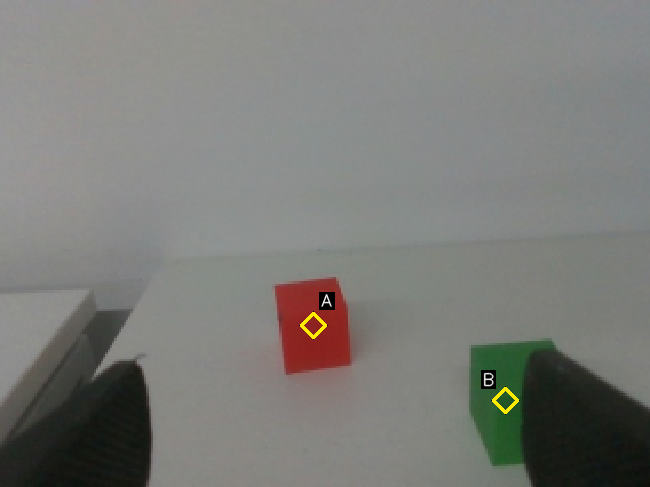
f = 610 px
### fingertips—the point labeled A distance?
The point labeled A is located 314 millimeters from the end effector's fingertips.

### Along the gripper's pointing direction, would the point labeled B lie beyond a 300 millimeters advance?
no

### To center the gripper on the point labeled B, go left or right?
The point labeled B lies to the gripper's right.

